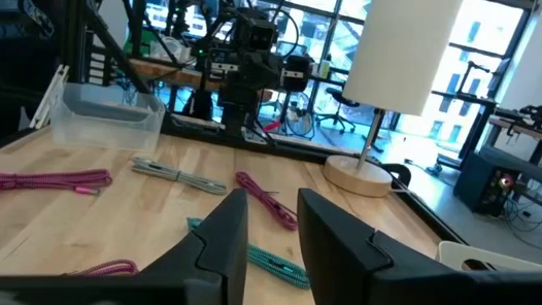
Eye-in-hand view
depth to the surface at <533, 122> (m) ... 3.5
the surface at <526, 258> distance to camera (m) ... 2.7
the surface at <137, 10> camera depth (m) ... 2.1
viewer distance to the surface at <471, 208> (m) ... 3.3
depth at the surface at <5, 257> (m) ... 0.3
